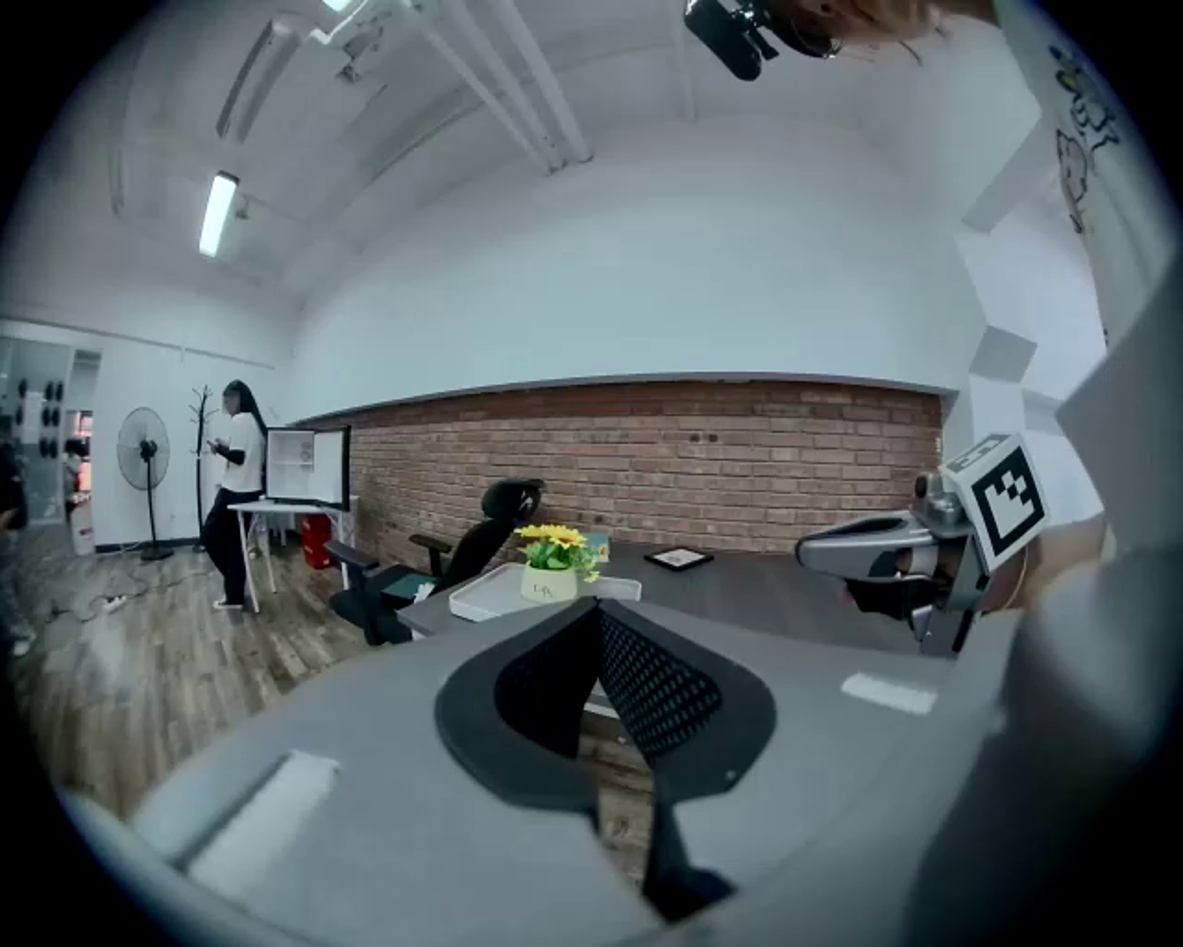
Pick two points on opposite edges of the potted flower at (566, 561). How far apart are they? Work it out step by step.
Physical span: about 15.2 cm
Opposite edges: (527, 565), (595, 559)
Span in pixels = sqrt((595 - 527)^2 + (565 - 559)^2) = 68 px
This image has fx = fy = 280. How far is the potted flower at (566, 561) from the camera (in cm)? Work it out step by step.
Depth = focal length * physical span / span in pixels = 280 * 15.2 / 68 = 62.6 cm
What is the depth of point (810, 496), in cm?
91.9
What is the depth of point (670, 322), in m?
0.95
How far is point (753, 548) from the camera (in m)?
0.99
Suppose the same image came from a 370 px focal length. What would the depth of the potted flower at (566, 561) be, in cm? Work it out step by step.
Depth = focal length * physical span / span in pixels = 370 * 15.2 / 68 = 82.7 cm
